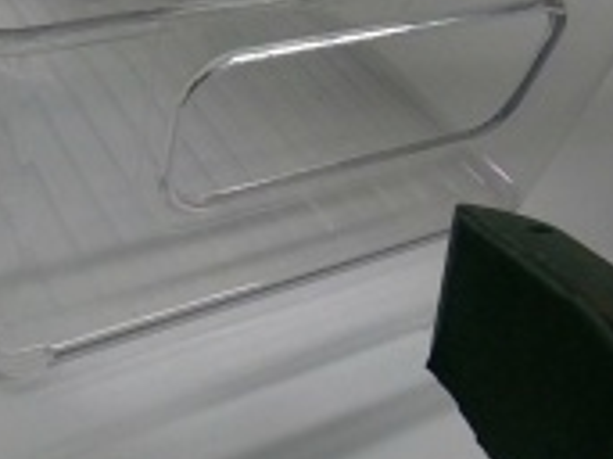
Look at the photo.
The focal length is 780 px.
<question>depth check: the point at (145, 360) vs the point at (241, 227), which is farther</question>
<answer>The point at (241, 227)</answer>
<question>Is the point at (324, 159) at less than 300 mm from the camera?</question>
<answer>Yes</answer>
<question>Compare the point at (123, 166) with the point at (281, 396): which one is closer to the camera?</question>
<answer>The point at (123, 166)</answer>
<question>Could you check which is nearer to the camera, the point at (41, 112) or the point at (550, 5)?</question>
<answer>The point at (41, 112)</answer>
